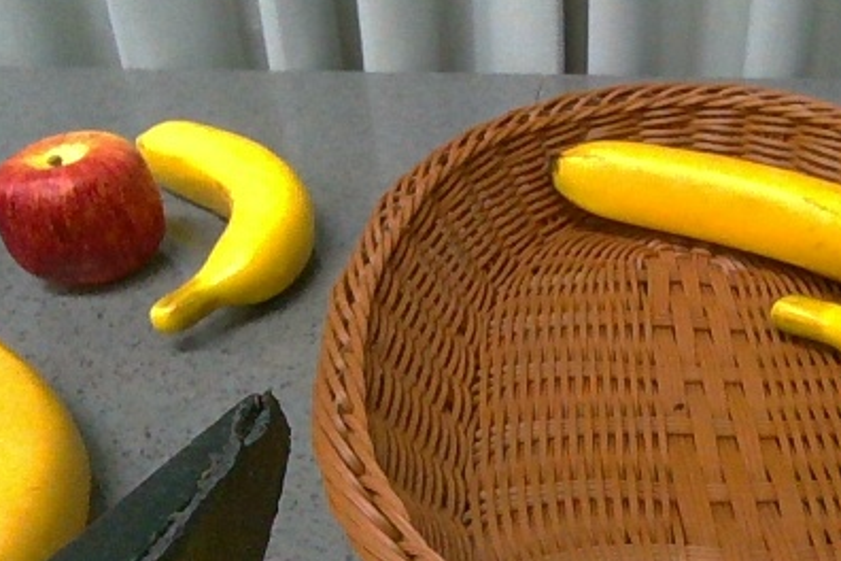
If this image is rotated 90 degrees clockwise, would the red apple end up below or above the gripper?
above
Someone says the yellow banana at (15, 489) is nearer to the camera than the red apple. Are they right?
yes
